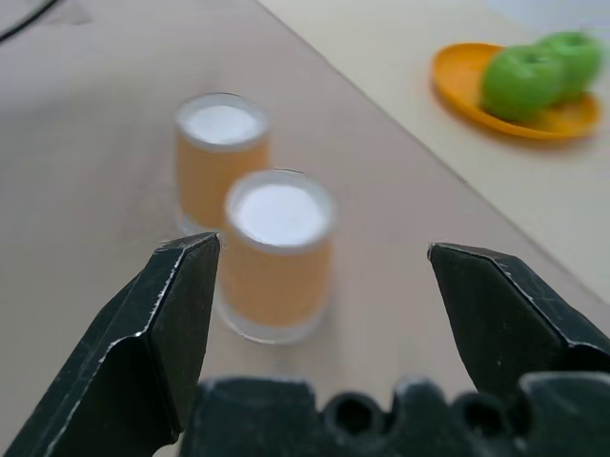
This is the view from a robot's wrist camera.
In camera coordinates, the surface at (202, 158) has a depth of 21.5 cm.
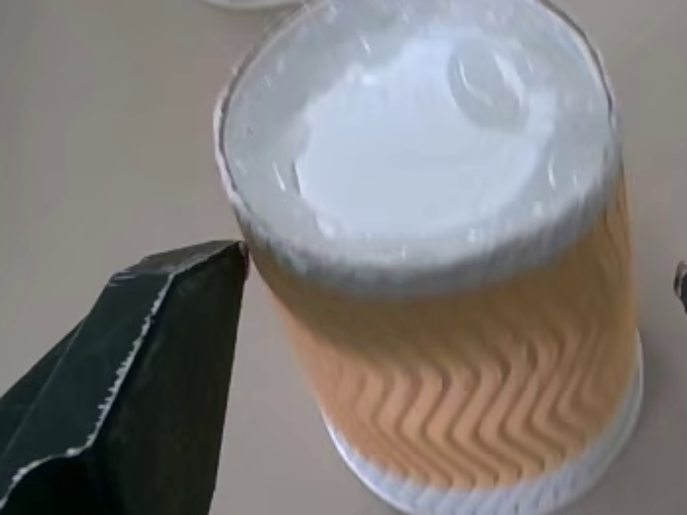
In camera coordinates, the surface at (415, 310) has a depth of 10.0 cm.
